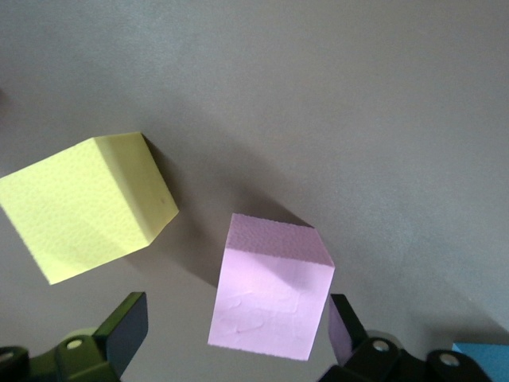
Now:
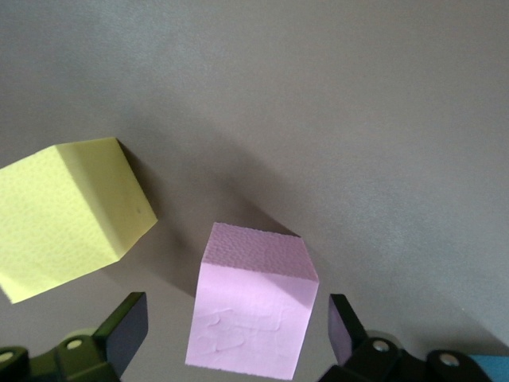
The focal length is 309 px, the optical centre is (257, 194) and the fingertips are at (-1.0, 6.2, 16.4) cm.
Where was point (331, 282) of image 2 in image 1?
[343, 270]
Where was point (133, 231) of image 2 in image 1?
[159, 220]
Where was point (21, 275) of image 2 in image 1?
[58, 258]
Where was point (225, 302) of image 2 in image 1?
[246, 286]
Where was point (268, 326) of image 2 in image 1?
[286, 308]
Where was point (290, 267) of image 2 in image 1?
[307, 253]
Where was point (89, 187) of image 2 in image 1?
[122, 177]
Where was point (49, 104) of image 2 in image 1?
[79, 101]
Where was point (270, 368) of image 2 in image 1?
[287, 348]
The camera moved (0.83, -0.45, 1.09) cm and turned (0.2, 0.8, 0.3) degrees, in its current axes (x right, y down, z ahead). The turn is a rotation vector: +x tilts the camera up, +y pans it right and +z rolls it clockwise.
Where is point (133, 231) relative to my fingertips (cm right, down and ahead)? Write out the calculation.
Same point in image 1: (159, 220)
Lens distortion: small
Corrected for the turn = (159, 220) rotated by (-0.2, -0.8, -0.3) degrees = (154, 222)
Shift in x = 154 - 133 = 21 px
Pixels from centre = 154 - 257 = -103 px
Depth = (focal length * move right - pixels from centre * move ahead) / shift = (309 * 0.83 - (-103) * 1.09) / 21 = (256.47 - (-112.27)) / 21 = 368.74 / 21 = 17.6 cm
Right of the camera = (x - centre x) * depth / focal length = (133 - 257) * 17.6 / 309 = -7.1 cm
Down from the camera = (y - centre y) * depth / focal length = (231 - 194) * 17.6 / 309 = 2.1 cm
Offset = (right, down, depth) - fingertips = (-7.1, 2.1, 17.6) - (-1.0, 6.2, 16.4) = (-6.1, -4.1, 1.2) cm
If I closed now, would that point be between the fingertips? no
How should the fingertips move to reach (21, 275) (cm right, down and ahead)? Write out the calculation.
Same point in image 1: (58, 258)
Lens distortion: small
Corrected for the turn = (58, 258) rotated by (-0.2, -0.8, -0.3) degrees = (52, 261)
Shift in x = 52 - 21 = 31 px
Pixels from centre = 52 - 257 = -205 px
Depth = (focal length * move right - pixels from centre * move ahead) / shift = (309 * 0.83 - (-205) * 1.09) / 31 = (256.47 - (-223.45)) / 31 = 479.92 / 31 = 15.5 cm
Right of the camera ≈ -12.0 cm
Down from the camera ≈ 4.1 cm
Offset = (right, down, depth) - fingertips = (-12.0, 4.1, 15.5) - (-1.0, 6.2, 16.4) = (-11.0, -2.1, -0.9) cm
If I closed now, would that point be between the fingertips? no
